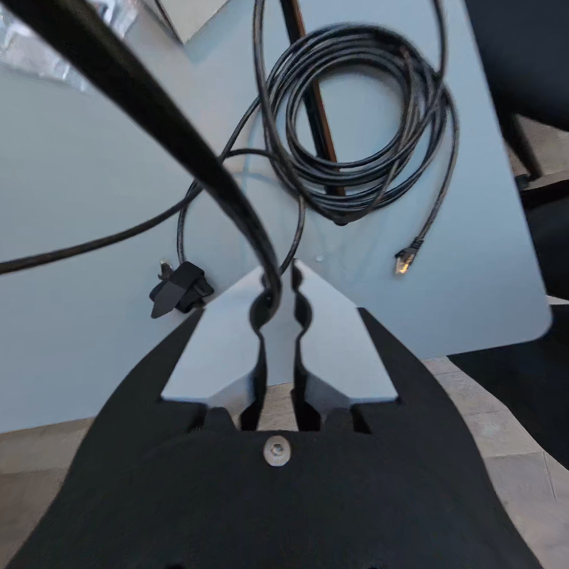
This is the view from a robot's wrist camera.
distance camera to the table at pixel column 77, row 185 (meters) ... 0.295
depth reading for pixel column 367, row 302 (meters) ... 0.250
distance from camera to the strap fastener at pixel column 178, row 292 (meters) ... 0.229
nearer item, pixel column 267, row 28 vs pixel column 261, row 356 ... pixel column 261, row 356
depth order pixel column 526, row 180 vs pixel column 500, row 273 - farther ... pixel column 526, row 180
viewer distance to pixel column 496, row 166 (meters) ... 0.237
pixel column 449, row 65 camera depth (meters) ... 0.244
